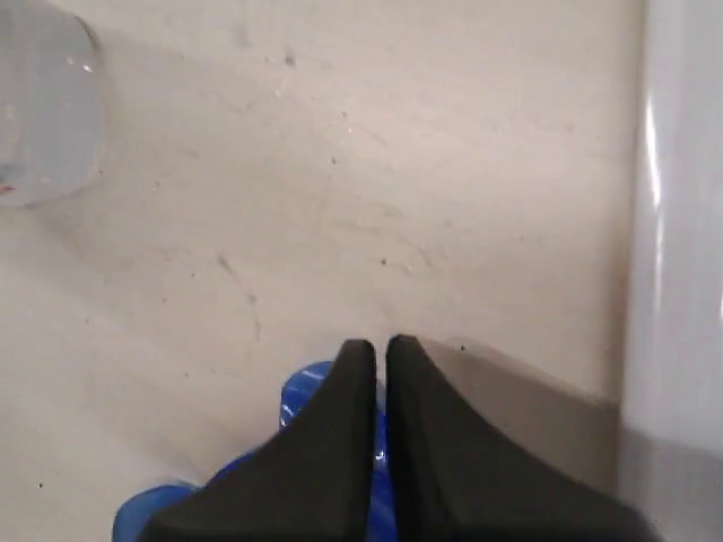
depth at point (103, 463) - 187 millimeters
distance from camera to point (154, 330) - 177 millimeters
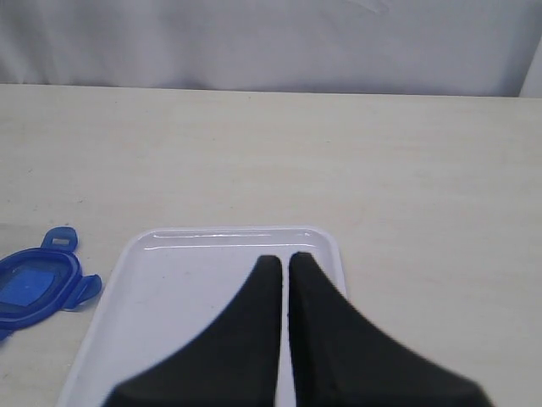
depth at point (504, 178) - 483 millimeters
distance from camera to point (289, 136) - 575 millimeters
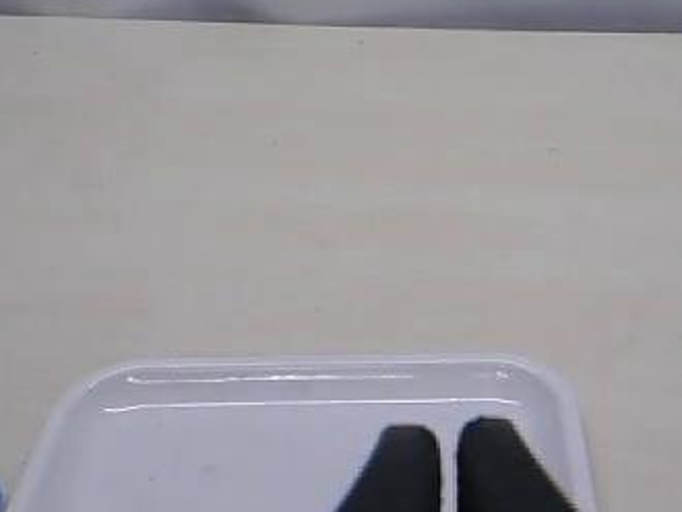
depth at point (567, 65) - 640 millimeters
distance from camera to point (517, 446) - 107 millimeters
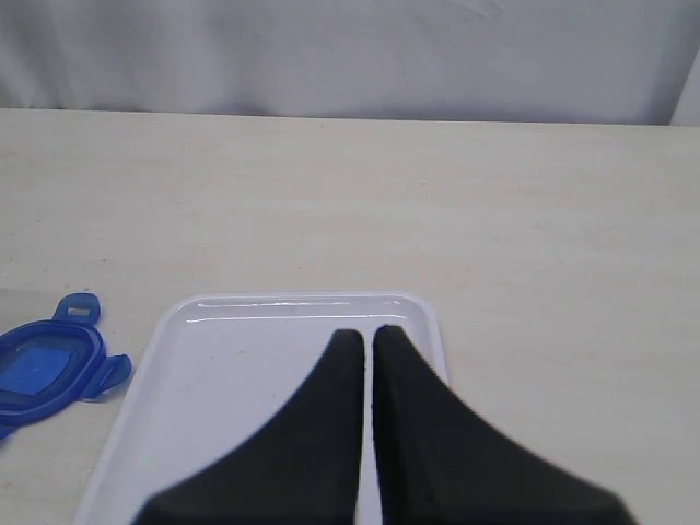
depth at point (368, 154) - 617 millimeters
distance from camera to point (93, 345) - 370 millimeters
